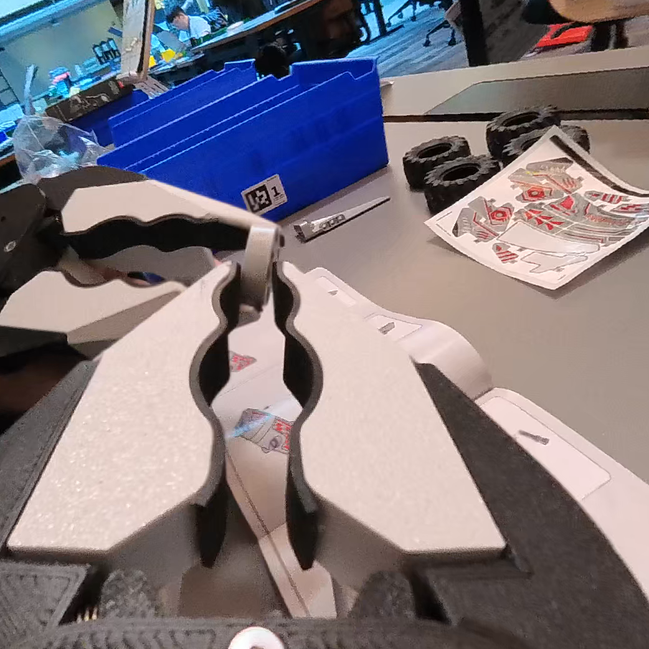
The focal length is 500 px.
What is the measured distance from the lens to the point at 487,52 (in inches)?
99.88

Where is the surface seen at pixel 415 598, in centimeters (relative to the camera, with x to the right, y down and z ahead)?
(1.0, 3.3, 6.4)

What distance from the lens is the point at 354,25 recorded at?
361.1 centimetres

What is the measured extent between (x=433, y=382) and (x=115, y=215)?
14.2 cm

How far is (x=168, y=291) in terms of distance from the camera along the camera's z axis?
15.1cm

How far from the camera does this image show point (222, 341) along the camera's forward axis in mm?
101

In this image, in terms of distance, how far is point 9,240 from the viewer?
19.0 cm

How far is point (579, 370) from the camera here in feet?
0.792

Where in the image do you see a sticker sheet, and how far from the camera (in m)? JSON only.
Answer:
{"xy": [565, 213], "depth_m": 0.347}

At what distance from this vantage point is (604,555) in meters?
0.070

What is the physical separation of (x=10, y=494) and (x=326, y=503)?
44 mm

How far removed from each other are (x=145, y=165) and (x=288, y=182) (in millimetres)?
221

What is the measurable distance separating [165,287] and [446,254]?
0.243 meters

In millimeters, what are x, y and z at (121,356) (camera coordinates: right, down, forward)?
(-39, 6, 91)

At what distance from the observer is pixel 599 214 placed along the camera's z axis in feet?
1.109
